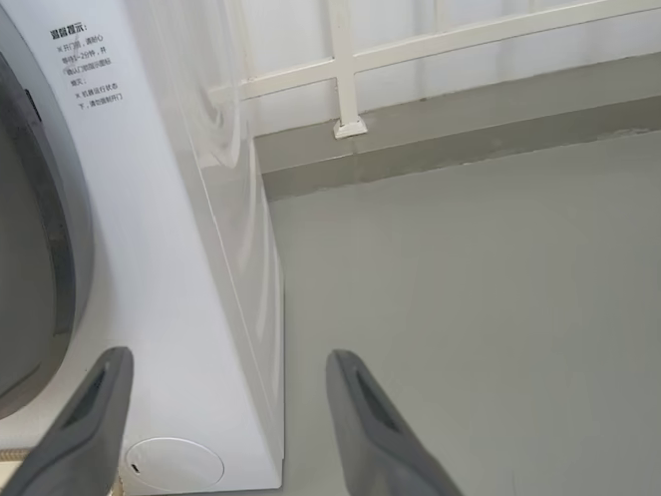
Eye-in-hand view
Which is closer: the point at (244, 347), the point at (610, 15)?
point at (244, 347)

Is the point at (209, 38) nearer than 19cm to the camera or not? (Y/N)
N.

Depth reading at the point at (278, 296)? Measure in cm.
69.2

Camera distance of the point at (464, 60)? Measure in cm.
114.9

